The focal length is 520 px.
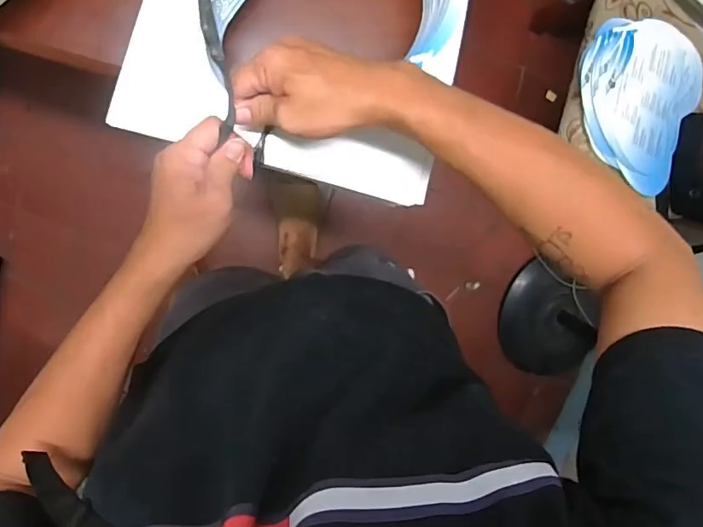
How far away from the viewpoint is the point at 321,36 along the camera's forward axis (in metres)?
0.536

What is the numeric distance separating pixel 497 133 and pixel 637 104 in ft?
2.452

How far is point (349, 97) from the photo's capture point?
0.335 m

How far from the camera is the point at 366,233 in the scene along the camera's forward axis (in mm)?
1430

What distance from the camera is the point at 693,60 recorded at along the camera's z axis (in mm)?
885

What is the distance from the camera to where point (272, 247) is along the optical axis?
4.166 feet

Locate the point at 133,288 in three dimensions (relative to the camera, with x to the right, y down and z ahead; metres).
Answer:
(-0.157, 0.021, 0.356)

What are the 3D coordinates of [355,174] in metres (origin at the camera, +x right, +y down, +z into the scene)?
(0.004, -0.074, 0.434)

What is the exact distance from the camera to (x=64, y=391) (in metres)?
0.332

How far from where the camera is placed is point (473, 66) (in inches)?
57.45

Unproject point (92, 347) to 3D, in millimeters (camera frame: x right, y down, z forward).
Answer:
(-185, 66, 344)

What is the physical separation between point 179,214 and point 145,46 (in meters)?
0.161

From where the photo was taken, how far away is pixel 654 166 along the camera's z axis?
35.47 inches

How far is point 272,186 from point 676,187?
93.3 centimetres

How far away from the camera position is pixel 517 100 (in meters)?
1.332
